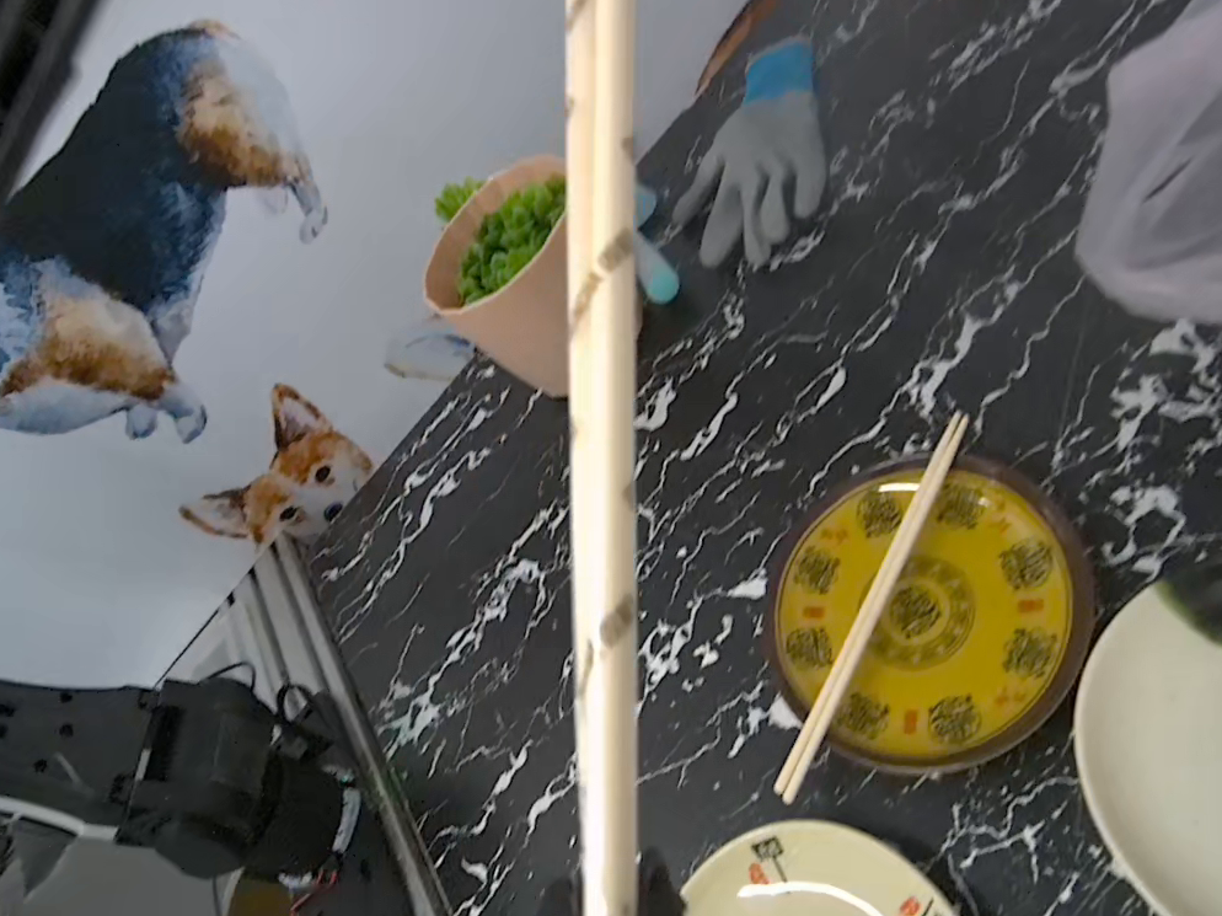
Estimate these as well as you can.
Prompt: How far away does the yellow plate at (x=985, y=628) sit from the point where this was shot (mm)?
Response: The z-distance from the camera to the yellow plate at (x=985, y=628) is 376 millimetres.

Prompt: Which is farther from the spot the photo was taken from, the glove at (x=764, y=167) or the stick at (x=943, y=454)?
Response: Of the pair the glove at (x=764, y=167) and the stick at (x=943, y=454), the one farther out is the glove.

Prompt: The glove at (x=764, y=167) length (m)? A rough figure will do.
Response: The estimate for the length of the glove at (x=764, y=167) is 0.17 metres.

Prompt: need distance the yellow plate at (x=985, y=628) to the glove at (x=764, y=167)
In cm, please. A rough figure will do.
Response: The distance of the yellow plate at (x=985, y=628) from the glove at (x=764, y=167) is about 36 centimetres.

